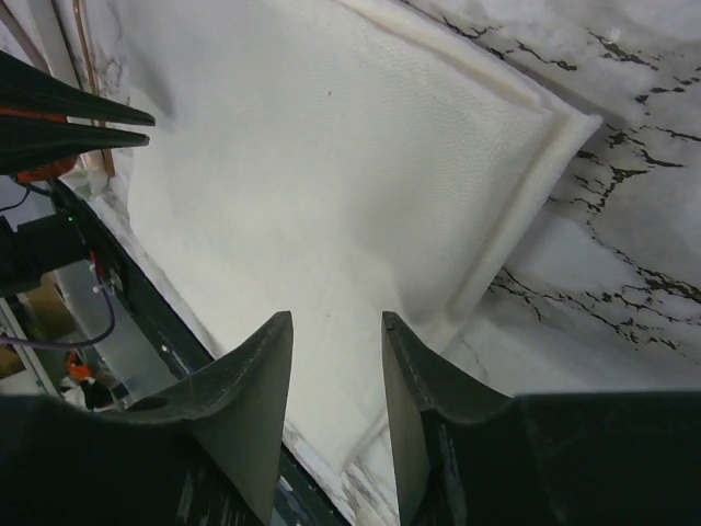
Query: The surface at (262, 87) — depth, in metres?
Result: 0.185 m.
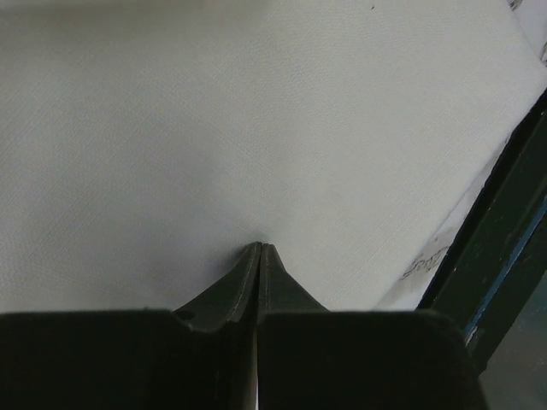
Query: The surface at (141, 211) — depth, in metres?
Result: 0.125 m.
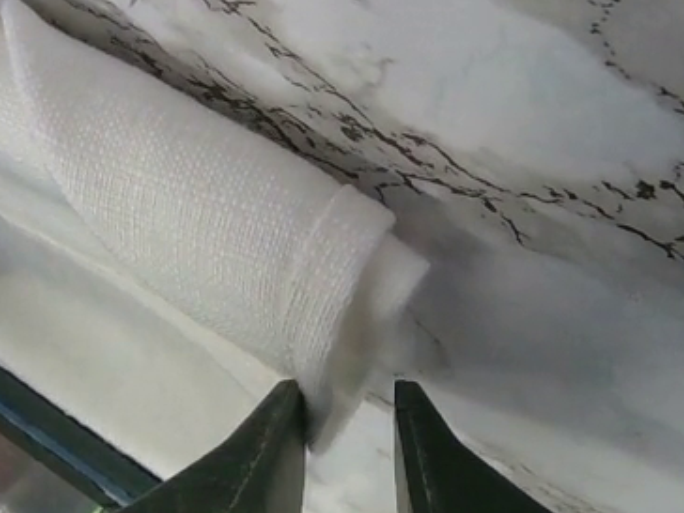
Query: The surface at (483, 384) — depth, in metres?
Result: 0.143 m.
